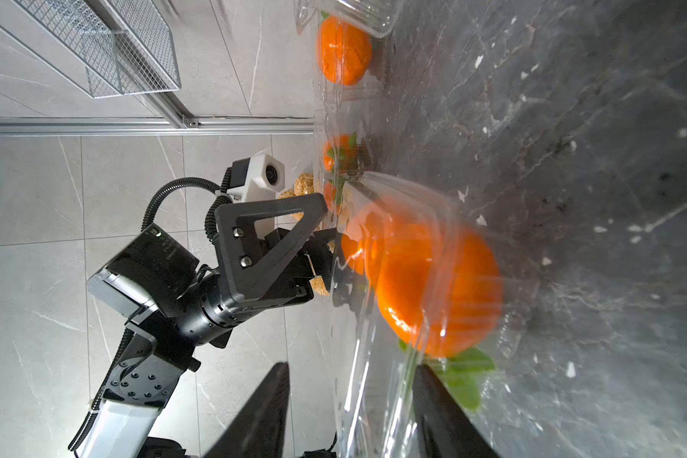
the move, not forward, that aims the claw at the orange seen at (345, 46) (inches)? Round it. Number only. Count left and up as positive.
0, 5

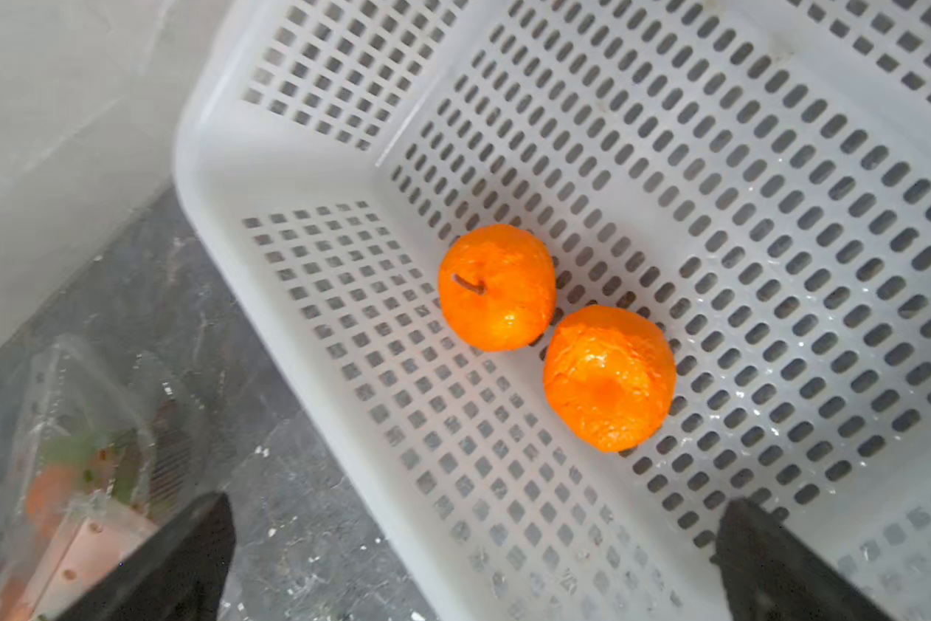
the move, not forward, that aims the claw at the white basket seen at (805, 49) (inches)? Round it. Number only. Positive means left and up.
-5, 2

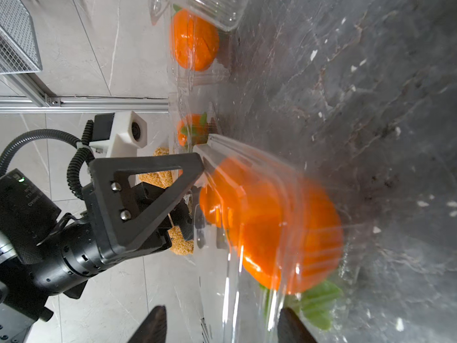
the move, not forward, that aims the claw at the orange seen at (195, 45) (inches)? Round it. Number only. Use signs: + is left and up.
1, 5

